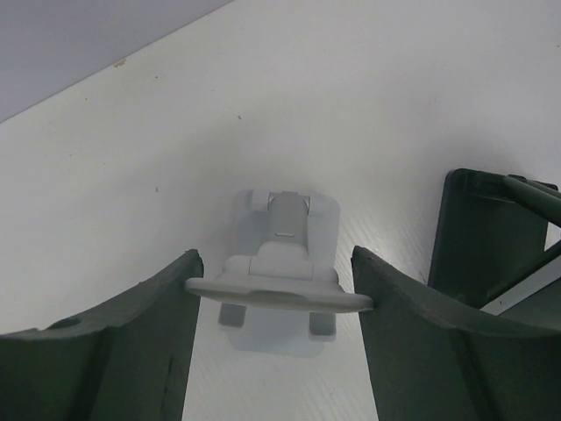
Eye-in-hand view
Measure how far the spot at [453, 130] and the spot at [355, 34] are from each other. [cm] Approximately 9.8 centimeters.
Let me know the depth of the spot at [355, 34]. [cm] Its depth is about 24.5 centimeters.
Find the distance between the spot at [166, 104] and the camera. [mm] Roughly 246 millimeters from the viewpoint.
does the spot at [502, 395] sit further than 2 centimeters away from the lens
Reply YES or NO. YES
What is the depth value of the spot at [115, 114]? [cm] Depth: 24.6 centimeters.
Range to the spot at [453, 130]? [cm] Around 24.0 centimeters.
